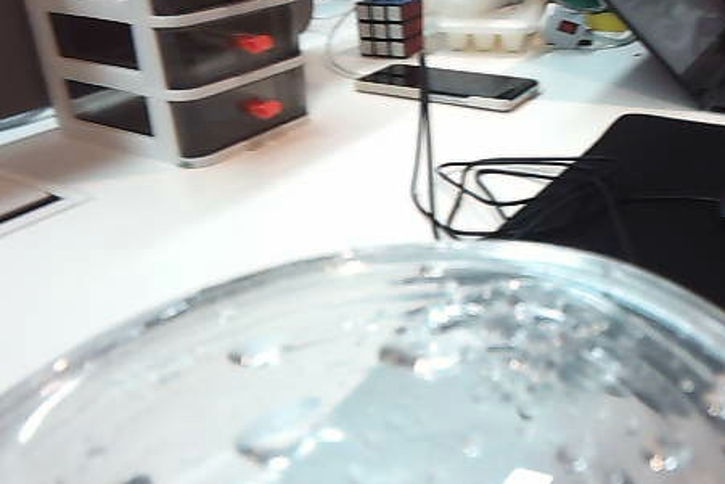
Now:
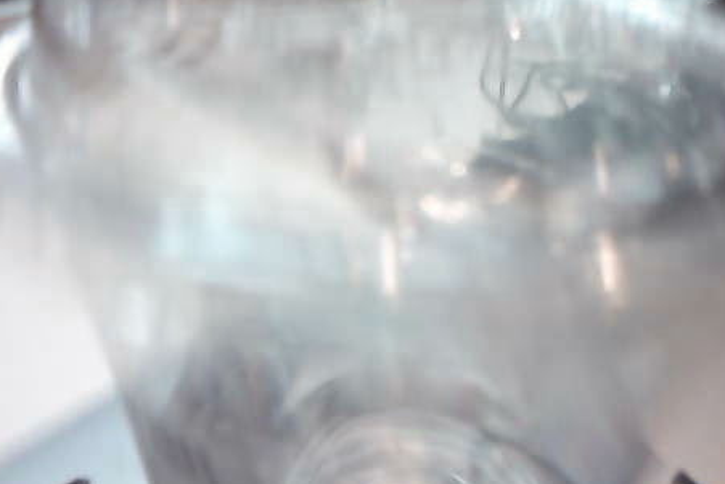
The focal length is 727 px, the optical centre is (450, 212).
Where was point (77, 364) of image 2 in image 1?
out of view
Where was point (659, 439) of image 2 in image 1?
out of view
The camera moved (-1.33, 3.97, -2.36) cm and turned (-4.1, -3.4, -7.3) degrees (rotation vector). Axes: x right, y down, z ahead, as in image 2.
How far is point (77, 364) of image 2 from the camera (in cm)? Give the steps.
Match in image 1: out of view, so can't triangulate
Depth by eye ≈ 23.4 cm
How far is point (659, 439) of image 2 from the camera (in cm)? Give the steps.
Match in image 1: out of view, so can't triangulate
Depth by eye ≈ 19.7 cm
